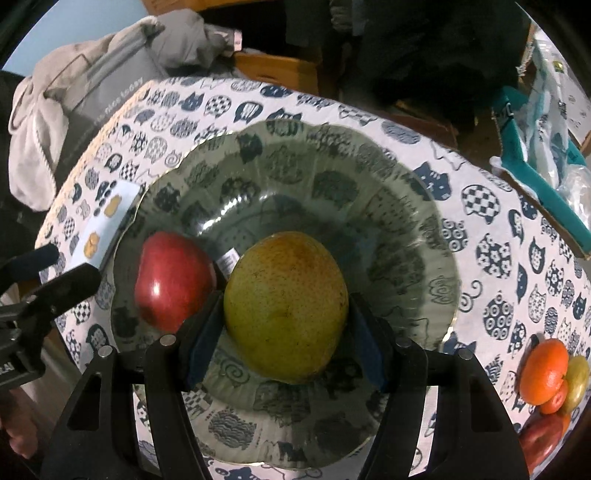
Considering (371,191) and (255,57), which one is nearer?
(371,191)

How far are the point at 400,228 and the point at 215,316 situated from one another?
5.45 inches

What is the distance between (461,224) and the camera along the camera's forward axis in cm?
14.4

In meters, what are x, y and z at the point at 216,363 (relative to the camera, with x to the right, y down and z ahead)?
(-0.056, 0.101, 0.159)

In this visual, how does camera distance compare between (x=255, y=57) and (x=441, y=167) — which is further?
(x=255, y=57)

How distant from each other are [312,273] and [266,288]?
20 mm

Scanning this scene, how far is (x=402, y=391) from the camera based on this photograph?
48 millimetres

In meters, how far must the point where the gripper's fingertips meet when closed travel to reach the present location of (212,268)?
0.059

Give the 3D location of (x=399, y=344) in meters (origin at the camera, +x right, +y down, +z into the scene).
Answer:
(0.041, 0.039, 0.069)

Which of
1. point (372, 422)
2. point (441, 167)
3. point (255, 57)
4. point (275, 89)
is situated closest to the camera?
point (372, 422)

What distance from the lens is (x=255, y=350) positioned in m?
0.086

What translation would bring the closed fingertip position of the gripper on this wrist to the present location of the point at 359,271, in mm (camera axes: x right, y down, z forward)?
(53, -12, 33)

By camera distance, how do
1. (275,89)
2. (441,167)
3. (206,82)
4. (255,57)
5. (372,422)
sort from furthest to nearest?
(255,57), (206,82), (275,89), (441,167), (372,422)

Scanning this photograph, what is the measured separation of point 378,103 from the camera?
530mm

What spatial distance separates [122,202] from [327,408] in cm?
29.8

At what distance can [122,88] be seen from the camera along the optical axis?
281 millimetres

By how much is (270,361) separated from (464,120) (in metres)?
0.648

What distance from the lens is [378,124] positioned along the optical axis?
0.187 metres

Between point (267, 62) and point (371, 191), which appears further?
point (267, 62)

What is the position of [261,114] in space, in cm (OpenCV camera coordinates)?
(-2.6, -13.3, 21.7)

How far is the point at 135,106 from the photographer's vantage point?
0.931 ft

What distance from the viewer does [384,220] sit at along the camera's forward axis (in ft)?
0.533

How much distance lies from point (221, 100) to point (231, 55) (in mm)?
572

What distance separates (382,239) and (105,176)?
36.5 centimetres

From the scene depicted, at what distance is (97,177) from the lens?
0.252 meters

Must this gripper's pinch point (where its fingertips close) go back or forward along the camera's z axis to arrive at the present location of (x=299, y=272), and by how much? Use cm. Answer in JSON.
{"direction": "back", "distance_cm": 3.6}

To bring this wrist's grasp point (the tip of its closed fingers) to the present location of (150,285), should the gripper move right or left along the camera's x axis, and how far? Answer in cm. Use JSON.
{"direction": "left", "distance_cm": 8.8}
